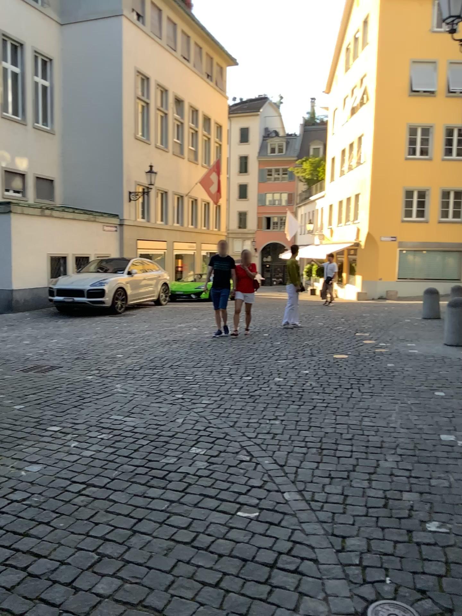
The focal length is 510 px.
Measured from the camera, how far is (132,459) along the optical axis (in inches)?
128

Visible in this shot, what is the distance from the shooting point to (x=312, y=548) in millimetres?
2291

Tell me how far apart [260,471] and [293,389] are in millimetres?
1917

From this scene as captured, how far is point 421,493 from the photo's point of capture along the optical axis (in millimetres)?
2789

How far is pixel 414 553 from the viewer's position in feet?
7.33

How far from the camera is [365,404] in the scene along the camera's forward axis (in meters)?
4.45

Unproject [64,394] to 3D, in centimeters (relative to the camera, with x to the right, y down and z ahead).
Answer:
(-155, 88, 480)

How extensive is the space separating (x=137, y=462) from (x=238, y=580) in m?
1.32

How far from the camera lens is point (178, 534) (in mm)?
2361

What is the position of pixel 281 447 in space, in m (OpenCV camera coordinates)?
(0.36, 1.01, 3.52)

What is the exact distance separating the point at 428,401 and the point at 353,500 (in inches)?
79.9

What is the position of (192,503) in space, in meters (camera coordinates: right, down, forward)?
(-0.20, 1.06, 2.68)

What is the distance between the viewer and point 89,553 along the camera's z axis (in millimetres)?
2186

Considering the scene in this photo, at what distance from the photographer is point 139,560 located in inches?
84.4

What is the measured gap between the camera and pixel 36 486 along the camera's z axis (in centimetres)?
283

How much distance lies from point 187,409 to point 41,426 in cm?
120
